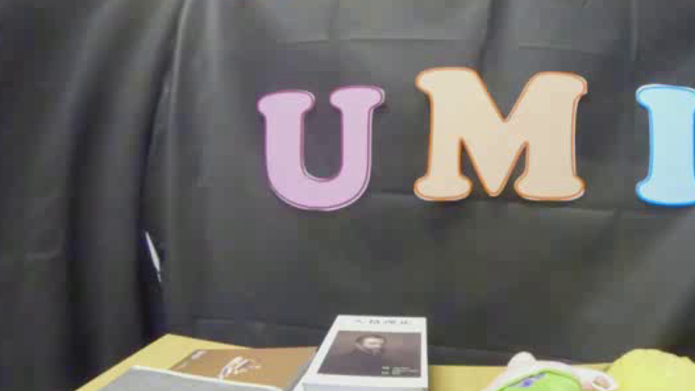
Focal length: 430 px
Judging by eye, the surface at (533, 125) is eight hundred seventy millimetres from the camera.
The z-distance from the camera to the surface at (382, 378) is five hundred eight millimetres.
The range from the camera to the surface at (159, 327) is one thousand forty-eight millimetres.
The camera sees the surface at (594, 61) at a depth of eight hundred twenty-eight millimetres.
The camera sees the surface at (527, 248) at a depth of eight hundred sixty-seven millimetres.
The estimated depth of the surface at (524, 58) from the camera is eight hundred eighty millimetres.
Seen from the camera, the surface at (660, 23) lies at a depth of seven hundred sixty-five millimetres.
The surface at (382, 378) and the surface at (159, 327) are seven hundred ninety-one millimetres apart.
